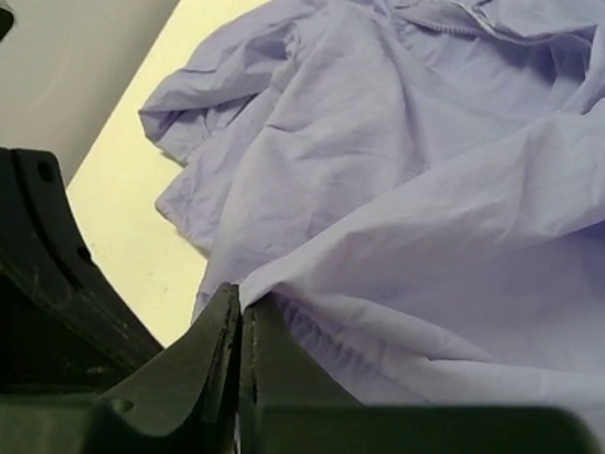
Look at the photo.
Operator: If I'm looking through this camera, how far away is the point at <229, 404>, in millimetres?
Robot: 76 millimetres
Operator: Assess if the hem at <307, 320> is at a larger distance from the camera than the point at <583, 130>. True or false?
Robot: false
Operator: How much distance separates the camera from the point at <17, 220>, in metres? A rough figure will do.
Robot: 0.18 metres
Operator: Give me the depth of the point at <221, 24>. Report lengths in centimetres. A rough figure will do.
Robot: 61 centimetres
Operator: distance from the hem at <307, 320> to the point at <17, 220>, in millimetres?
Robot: 96 millimetres
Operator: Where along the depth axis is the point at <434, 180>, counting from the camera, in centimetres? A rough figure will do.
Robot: 17 centimetres
